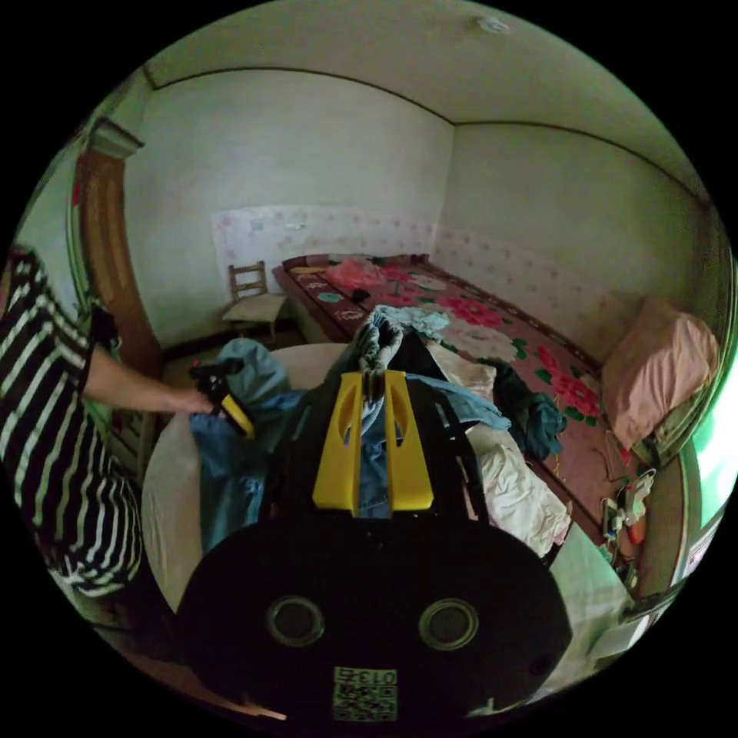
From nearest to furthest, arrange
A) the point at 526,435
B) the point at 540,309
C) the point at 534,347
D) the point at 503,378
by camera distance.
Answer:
the point at 526,435
the point at 503,378
the point at 534,347
the point at 540,309

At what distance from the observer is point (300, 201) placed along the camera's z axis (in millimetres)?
1531

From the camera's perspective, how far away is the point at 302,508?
0.057 meters

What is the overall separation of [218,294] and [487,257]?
2.818m

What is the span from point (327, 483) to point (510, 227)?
273.3 centimetres

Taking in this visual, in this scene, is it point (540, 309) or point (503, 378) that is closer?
point (503, 378)

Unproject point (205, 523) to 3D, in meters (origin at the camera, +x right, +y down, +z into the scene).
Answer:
(-0.351, 0.312, 0.314)

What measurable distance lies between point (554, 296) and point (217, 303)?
3.247 meters

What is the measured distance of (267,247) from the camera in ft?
5.355

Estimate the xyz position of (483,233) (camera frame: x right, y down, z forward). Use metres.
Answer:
(1.284, -1.616, 1.957)

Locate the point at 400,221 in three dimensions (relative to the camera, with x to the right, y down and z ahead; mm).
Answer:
(345, -1788, 2129)

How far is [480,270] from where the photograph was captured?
2.158 metres

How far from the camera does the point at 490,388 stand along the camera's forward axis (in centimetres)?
76.5

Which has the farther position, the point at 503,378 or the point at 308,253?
the point at 308,253

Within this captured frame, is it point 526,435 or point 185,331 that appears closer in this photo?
point 526,435

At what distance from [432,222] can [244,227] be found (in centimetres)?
219.4

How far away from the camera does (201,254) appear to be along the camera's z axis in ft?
4.387

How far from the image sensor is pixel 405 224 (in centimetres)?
218.1

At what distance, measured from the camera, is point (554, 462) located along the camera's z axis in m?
0.590

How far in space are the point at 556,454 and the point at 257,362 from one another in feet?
3.660

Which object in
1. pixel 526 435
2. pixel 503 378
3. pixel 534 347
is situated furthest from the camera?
pixel 534 347

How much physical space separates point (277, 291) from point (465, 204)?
2.393 m

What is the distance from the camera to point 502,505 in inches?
14.86
